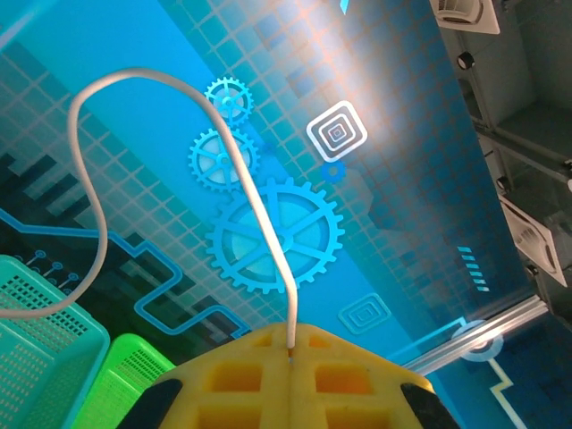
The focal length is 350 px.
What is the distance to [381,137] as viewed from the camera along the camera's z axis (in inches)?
25.21

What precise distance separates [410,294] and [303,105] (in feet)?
1.81

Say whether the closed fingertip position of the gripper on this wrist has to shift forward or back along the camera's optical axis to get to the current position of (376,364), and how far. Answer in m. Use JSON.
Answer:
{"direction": "back", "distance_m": 0.024}

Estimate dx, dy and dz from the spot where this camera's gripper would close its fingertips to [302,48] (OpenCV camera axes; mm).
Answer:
(25, -293, 450)

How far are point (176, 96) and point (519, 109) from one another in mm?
3579

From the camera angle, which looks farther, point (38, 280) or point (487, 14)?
point (487, 14)

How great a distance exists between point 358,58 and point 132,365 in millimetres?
799

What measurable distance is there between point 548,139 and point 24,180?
11.531 feet

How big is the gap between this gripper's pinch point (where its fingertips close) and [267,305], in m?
0.74

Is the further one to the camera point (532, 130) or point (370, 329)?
point (532, 130)

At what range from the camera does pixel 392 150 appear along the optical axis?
0.66 m

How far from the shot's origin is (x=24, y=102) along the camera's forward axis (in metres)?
0.52

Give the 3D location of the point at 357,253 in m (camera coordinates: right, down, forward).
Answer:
(0.158, 0.088, 0.775)

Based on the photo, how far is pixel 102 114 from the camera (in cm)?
54.9

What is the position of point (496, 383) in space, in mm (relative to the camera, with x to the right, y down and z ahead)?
(536, 432, 875)

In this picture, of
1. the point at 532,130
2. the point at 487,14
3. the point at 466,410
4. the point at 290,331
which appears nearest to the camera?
the point at 290,331

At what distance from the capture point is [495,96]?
3064 millimetres

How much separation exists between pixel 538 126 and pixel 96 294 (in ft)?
11.74

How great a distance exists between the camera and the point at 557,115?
117.37 inches

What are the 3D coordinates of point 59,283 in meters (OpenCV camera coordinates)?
(-0.457, 0.141, 0.694)

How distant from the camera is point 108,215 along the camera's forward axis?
0.64 metres

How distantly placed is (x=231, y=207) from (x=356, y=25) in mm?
378

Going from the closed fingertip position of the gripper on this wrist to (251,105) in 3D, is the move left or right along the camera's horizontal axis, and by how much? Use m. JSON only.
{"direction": "left", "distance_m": 0.058}

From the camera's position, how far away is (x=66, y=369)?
659mm

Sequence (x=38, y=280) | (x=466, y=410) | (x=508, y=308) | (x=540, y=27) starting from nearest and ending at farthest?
(x=38, y=280) < (x=466, y=410) < (x=508, y=308) < (x=540, y=27)

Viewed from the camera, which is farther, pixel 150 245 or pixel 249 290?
pixel 249 290

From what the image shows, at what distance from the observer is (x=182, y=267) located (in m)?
0.72
